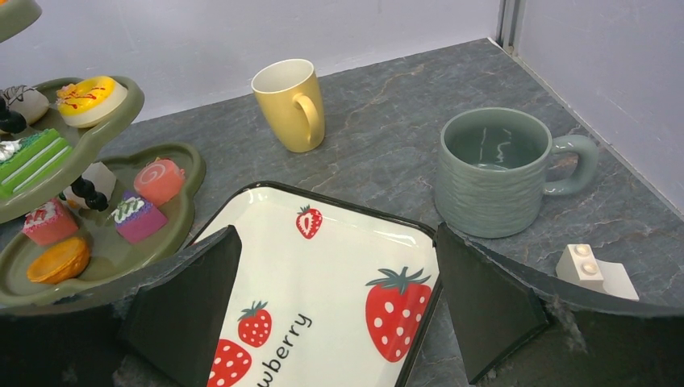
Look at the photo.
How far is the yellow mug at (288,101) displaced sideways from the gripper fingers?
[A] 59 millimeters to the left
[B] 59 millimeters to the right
A

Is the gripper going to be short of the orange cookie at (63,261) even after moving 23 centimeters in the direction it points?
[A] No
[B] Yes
A

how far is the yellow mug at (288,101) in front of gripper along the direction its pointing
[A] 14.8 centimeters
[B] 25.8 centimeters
B

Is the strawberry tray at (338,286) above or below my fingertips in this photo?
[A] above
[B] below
B

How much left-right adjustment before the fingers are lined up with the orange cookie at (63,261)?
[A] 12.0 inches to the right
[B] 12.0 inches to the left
B

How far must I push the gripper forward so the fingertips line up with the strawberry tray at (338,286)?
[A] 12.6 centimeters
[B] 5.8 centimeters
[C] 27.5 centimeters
B

